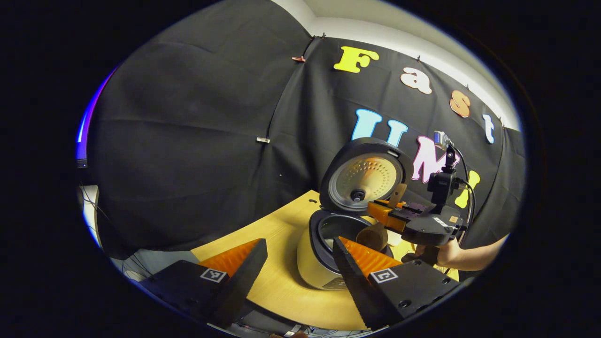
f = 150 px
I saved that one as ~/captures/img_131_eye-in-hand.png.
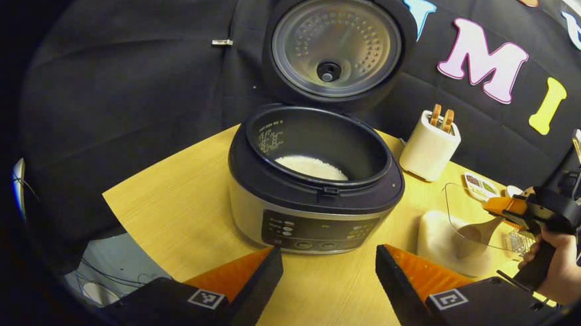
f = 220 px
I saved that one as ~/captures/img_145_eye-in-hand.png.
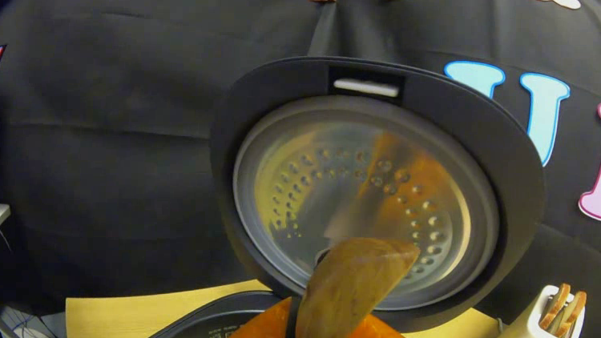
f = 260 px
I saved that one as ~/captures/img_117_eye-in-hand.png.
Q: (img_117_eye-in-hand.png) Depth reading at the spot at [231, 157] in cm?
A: 20.7
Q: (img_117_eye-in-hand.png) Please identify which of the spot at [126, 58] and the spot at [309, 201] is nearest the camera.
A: spot at [309, 201]
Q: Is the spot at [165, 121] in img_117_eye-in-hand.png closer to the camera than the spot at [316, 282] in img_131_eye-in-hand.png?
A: No.
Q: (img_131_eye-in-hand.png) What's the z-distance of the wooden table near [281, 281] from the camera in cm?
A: 28.5
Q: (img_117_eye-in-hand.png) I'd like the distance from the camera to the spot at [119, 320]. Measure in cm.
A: 25.6
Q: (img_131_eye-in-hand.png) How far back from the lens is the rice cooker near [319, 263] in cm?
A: 23.7
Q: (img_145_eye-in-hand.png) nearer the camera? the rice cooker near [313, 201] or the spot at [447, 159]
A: rice cooker near [313, 201]
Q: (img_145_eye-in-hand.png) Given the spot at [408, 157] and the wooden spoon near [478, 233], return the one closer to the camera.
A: wooden spoon near [478, 233]
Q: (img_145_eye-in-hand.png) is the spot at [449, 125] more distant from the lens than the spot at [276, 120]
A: Yes.
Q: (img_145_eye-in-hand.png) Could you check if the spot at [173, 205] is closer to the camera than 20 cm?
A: No.
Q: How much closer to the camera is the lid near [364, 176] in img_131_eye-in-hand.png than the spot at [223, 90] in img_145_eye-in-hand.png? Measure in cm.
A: 57.8
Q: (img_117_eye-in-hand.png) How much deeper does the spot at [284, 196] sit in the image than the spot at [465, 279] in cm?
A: 7.2
